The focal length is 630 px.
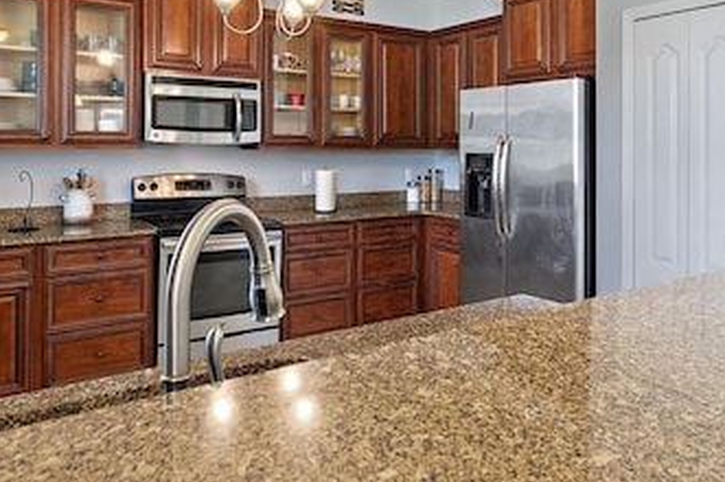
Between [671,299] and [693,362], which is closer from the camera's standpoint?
[693,362]

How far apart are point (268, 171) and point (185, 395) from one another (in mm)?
3821

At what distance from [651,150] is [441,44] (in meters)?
2.18

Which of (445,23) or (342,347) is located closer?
(342,347)

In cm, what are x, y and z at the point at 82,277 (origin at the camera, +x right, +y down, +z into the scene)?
(-144, 17, 335)

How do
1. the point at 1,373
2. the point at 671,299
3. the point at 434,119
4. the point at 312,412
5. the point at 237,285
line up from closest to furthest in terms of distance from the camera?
1. the point at 312,412
2. the point at 671,299
3. the point at 1,373
4. the point at 237,285
5. the point at 434,119

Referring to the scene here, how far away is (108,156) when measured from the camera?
12.9 feet

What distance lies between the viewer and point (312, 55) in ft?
14.0

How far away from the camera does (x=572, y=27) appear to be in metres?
3.43

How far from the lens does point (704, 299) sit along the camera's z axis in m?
1.37

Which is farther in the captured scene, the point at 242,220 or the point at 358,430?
the point at 242,220

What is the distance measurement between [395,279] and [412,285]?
16 centimetres

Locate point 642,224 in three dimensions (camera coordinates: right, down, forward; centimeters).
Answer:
(138, -9, 309)

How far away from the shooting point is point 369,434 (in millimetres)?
739

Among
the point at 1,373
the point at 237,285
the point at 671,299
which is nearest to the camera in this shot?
the point at 671,299

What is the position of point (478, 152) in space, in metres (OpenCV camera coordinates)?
(0.74, -0.57, 3.91)

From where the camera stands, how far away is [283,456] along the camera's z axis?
2.26 ft

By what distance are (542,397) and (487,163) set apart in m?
3.14

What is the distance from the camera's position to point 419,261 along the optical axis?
4573 mm

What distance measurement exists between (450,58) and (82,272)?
2.93 meters

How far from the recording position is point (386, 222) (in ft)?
14.4

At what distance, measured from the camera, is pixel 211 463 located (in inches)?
26.6

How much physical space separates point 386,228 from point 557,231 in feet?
4.36
